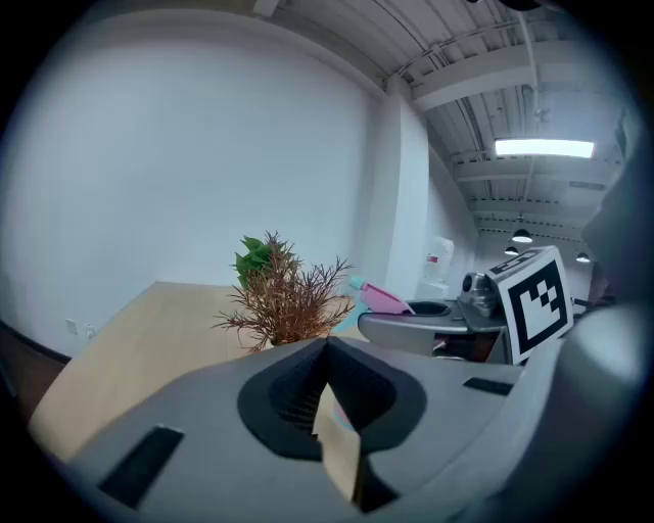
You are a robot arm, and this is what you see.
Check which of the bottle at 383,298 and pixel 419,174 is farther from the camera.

Pixel 419,174

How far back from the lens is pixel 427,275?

Approximately 1.709 m

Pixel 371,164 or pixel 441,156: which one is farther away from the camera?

Pixel 441,156

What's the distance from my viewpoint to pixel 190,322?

Approximately 0.421 m

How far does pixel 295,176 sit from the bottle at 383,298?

Approximately 0.949 m

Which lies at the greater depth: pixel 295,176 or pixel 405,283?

Pixel 405,283

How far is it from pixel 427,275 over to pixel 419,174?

Approximately 1.184 m

